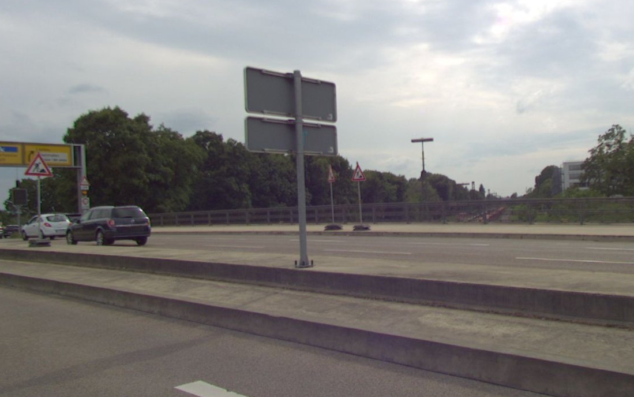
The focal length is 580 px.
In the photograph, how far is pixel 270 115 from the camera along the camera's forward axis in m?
8.77

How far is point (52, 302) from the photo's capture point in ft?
34.7

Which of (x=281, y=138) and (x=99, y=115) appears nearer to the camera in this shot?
(x=281, y=138)

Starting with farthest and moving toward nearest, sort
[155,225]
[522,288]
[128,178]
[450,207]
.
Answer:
[128,178] > [450,207] > [155,225] > [522,288]

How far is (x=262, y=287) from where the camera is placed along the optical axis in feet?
29.2

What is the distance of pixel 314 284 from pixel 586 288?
3.87 meters

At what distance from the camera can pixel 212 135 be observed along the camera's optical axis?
76.9 metres

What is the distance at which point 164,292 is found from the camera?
928 cm

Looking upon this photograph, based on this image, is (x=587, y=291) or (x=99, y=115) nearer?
(x=587, y=291)

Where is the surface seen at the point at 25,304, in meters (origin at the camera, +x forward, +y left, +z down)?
(10.48, 4.99, 1.78)

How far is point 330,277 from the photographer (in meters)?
8.09

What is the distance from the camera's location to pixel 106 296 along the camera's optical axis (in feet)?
33.0

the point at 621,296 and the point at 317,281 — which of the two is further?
the point at 317,281

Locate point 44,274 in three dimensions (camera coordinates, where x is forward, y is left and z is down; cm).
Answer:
(1342, 597, 163)

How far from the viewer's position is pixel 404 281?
7178 millimetres

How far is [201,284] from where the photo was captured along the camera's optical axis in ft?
32.0

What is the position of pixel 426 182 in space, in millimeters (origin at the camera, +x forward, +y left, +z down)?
(41004, -7944, -1136)

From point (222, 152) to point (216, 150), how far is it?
5.76 feet

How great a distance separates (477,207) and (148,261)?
56.9 feet

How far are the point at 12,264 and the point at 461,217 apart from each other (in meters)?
17.8

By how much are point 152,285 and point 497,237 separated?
44.0 ft

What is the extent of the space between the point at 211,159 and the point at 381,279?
6922 centimetres

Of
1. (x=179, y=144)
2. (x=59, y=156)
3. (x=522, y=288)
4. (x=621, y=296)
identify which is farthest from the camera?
(x=179, y=144)
